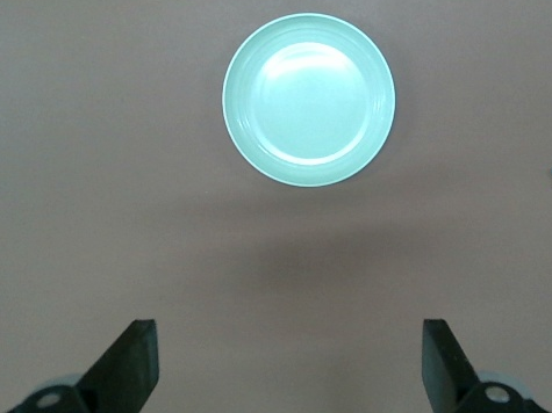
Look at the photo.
Distance from the claw tips to the green plate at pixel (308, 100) is estimated at 39cm.
